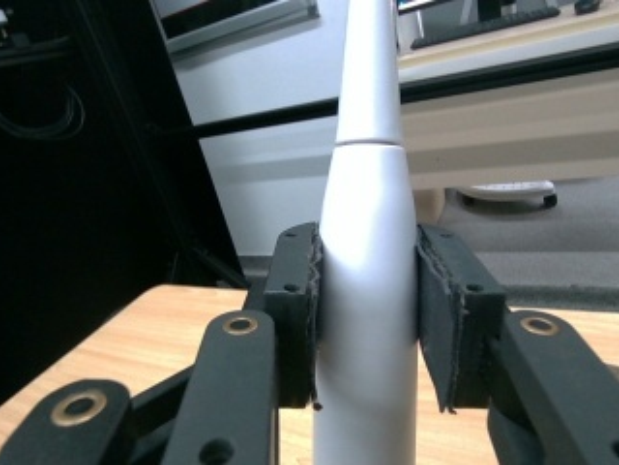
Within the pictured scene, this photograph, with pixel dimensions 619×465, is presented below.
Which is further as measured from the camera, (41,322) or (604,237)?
(604,237)

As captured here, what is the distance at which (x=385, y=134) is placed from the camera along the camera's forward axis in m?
0.100

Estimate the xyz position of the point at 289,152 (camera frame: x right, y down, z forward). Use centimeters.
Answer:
(-6.9, -28.3, 149.1)

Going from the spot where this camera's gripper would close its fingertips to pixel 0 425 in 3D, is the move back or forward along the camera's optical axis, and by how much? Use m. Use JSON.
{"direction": "forward", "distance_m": 0.319}

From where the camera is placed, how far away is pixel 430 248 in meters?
0.093

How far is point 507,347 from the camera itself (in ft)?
0.220

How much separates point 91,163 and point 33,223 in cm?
25.7

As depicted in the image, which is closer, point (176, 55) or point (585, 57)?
point (585, 57)

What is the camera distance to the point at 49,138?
4.142 ft

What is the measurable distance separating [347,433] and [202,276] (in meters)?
1.579

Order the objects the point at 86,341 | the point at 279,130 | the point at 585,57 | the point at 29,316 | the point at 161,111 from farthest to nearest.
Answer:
the point at 279,130 → the point at 161,111 → the point at 29,316 → the point at 585,57 → the point at 86,341

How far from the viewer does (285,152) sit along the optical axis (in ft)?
4.918

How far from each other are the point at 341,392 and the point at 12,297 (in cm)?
137.4

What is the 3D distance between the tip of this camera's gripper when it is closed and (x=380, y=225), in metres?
0.020

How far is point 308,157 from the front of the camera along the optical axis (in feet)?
4.805

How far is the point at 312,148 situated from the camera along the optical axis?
4.728 ft

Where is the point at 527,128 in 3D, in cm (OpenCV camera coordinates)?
(60.8, -28.9, 114.1)

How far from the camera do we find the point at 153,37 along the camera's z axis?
125.0 cm

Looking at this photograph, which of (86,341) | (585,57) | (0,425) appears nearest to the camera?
(0,425)

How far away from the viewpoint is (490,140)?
47.42 inches

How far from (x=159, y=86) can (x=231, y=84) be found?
279mm

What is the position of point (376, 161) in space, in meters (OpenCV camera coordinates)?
(0.015, -0.016, 0.096)

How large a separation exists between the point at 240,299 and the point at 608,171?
42.72 inches

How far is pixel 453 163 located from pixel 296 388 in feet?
4.322

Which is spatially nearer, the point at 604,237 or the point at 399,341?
the point at 399,341

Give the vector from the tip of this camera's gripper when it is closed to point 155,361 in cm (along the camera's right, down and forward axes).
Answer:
(-17.6, 12.9, 33.9)

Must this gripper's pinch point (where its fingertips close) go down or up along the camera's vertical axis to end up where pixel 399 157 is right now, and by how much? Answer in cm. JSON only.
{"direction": "up", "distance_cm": 2.4}
